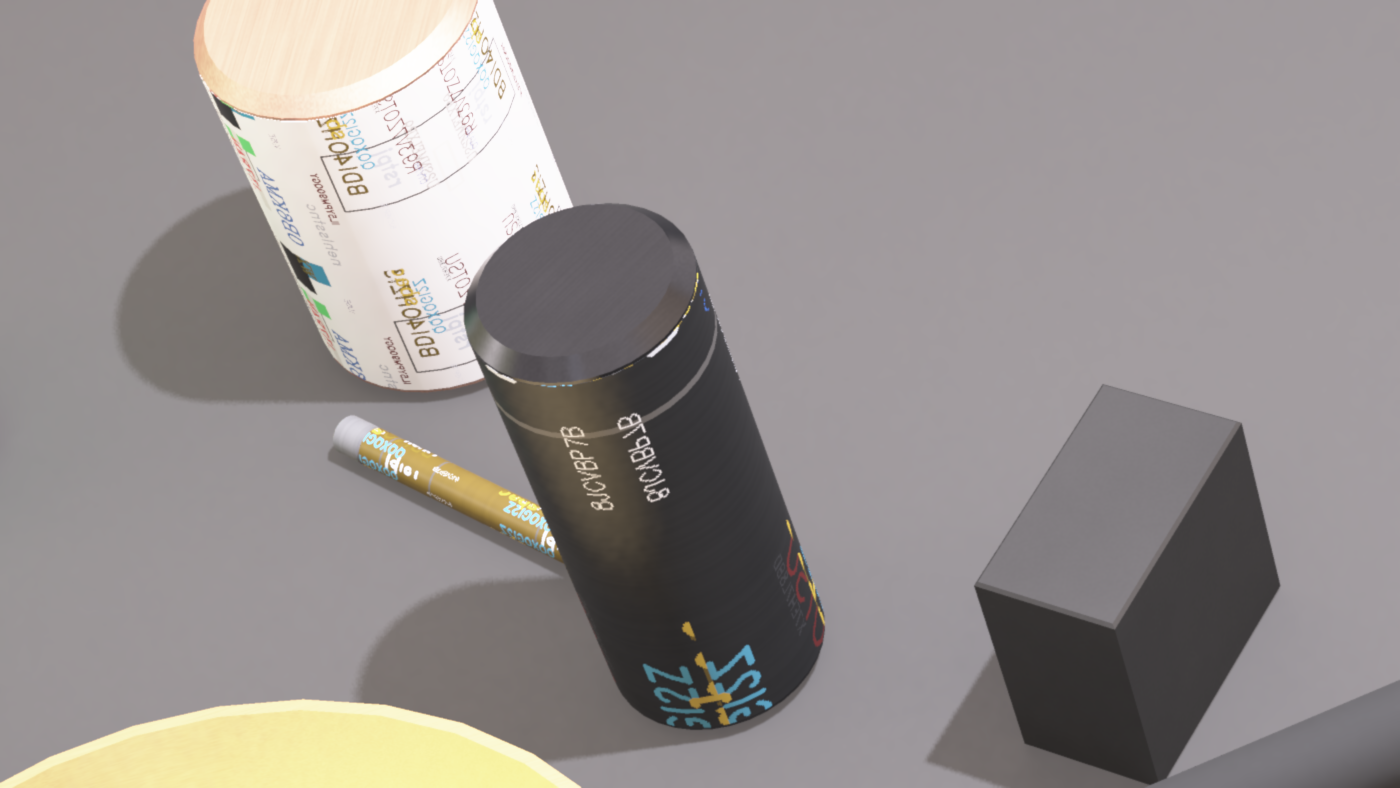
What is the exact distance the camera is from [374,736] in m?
1.00

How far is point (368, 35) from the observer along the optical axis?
3.450ft

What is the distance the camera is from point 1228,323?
1.07 meters

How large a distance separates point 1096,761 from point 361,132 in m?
0.23

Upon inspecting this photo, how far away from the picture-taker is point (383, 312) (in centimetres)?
109.5

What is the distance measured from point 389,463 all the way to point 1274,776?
0.29 m

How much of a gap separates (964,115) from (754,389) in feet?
0.34

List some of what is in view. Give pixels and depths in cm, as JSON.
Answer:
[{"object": "box", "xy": [1130, 584], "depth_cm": 94.4}, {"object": "can", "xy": [382, 164], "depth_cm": 105.6}]

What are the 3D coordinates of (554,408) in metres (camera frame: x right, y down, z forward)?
(-0.032, 0.003, 0.937)

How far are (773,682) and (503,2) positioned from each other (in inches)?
10.98

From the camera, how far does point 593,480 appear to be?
954 millimetres

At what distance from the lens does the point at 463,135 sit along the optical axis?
1063mm

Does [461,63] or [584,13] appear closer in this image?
[461,63]

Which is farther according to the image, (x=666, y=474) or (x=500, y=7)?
(x=500, y=7)

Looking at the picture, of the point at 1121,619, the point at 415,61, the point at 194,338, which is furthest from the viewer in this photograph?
the point at 194,338

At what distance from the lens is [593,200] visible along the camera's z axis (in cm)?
115.5

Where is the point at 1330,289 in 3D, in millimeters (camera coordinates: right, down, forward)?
(156, -26, 1069)

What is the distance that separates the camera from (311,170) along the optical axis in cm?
105.8
